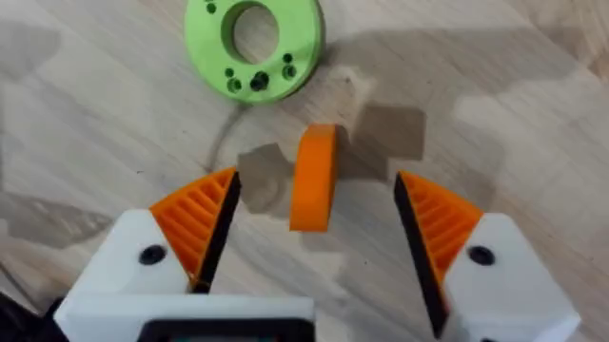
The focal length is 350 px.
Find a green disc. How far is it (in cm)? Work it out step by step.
Position in the image: (254, 84)
Edge pixels: (188, 51), (320, 51)
Apparent span = 320 - 188 = 132 px
Physical span ≈ 8.6 cm
Depth = focal length · physical span / apparent span = 350 · 8.6 / 132 = 22.8 cm
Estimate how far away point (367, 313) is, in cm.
29.1
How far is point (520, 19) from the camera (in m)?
0.214
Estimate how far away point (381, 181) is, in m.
0.256
